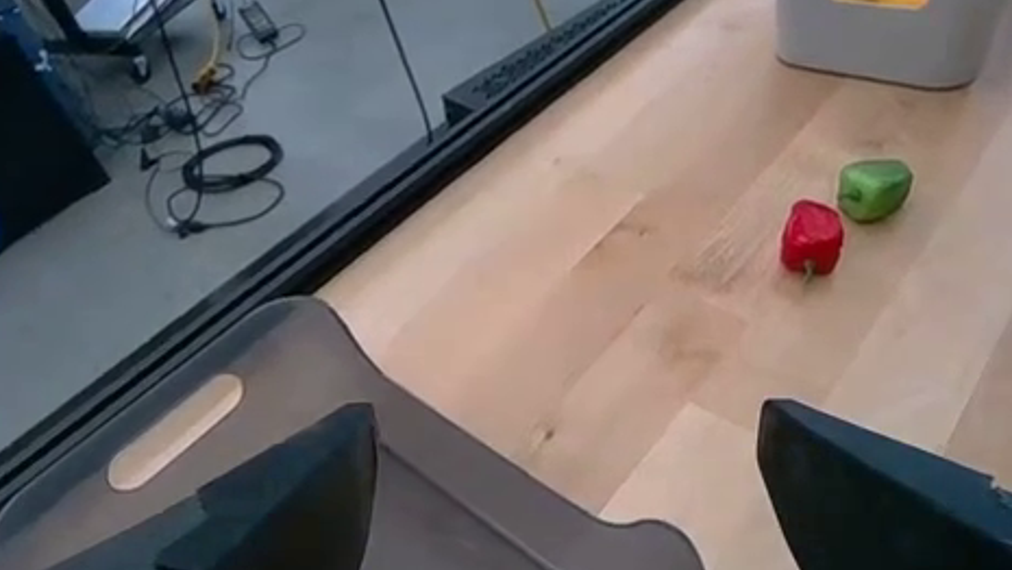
> If the photo were rotated 360 degrees, which side would the green pepper at (873, 181) end up on, left or right?
right
> A hand reaching in from which edge of the photo is less likely to knock the small red toy pepper at (810, 240), left or right?
left
